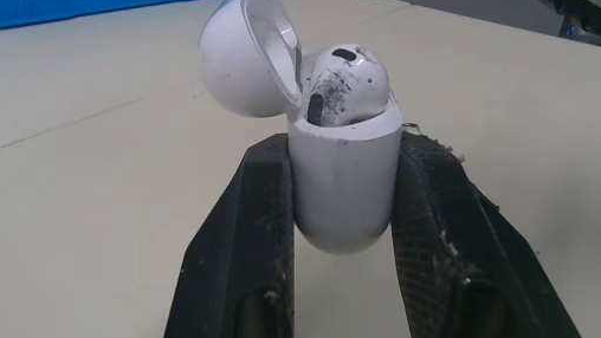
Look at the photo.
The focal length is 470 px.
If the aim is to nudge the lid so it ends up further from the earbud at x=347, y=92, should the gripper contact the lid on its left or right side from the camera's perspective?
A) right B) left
A) right
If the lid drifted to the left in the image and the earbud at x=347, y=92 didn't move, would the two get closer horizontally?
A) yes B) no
B) no
